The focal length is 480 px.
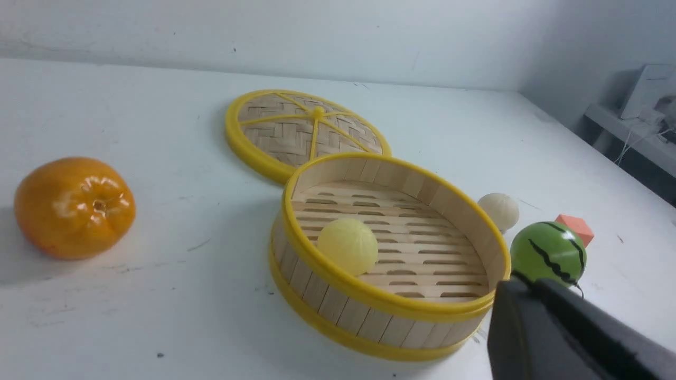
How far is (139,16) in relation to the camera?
63.1cm

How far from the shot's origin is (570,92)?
1.241 meters

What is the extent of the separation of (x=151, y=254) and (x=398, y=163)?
0.267 meters

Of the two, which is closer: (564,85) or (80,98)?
(80,98)

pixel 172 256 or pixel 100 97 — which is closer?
pixel 172 256

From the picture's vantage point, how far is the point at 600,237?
685 millimetres

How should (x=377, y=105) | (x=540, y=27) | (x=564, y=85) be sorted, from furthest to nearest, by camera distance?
1. (x=564, y=85)
2. (x=540, y=27)
3. (x=377, y=105)

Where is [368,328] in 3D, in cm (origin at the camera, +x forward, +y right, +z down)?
(37.5, 2.2, 10.4)

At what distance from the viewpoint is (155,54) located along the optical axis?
0.674 meters

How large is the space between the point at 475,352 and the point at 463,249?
0.106 metres

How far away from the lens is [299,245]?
0.380 metres

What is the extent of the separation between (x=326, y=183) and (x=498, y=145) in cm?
45.2

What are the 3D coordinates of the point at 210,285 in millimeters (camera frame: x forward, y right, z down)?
(395, -108, 74)

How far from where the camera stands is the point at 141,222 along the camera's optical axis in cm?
42.8

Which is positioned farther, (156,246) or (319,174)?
(319,174)

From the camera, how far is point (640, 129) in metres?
1.333

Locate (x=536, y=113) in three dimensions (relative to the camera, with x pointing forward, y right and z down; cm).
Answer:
(107.1, 43.7, -18.5)

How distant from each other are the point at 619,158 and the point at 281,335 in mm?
1290

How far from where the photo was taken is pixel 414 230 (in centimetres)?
49.6

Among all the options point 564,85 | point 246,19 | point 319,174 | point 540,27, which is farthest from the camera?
point 564,85

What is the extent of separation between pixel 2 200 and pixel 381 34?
0.627m

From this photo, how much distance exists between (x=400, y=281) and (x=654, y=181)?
3.886 ft

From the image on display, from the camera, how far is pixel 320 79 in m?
0.832
